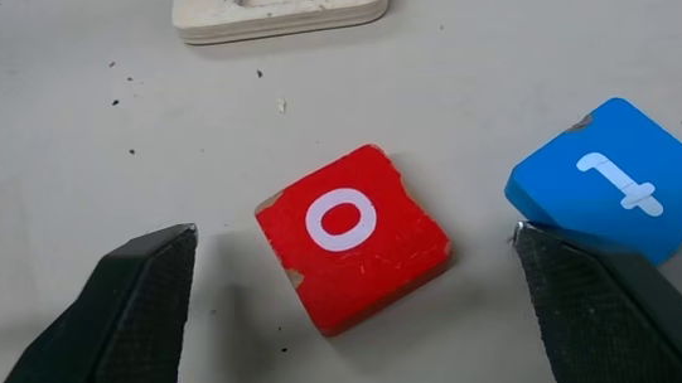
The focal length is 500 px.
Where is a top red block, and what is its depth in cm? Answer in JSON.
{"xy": [356, 245], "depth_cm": 10.7}
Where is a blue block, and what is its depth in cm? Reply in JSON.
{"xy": [615, 179], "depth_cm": 10.4}
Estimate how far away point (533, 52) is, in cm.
13.1
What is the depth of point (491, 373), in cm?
9.8
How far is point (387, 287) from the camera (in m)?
0.10
